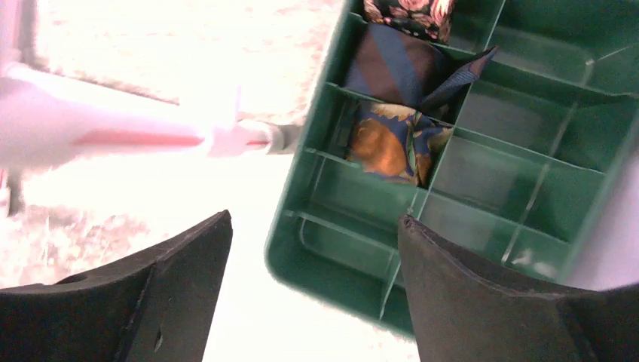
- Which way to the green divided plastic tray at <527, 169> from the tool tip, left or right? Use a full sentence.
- Relative to my fingers, the green divided plastic tray at <527, 169> is on my right.
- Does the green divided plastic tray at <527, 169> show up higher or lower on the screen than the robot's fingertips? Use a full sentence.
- The green divided plastic tray at <527, 169> is higher in the image.
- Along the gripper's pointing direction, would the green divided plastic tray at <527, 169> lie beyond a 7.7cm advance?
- Yes.
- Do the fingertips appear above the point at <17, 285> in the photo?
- Yes.
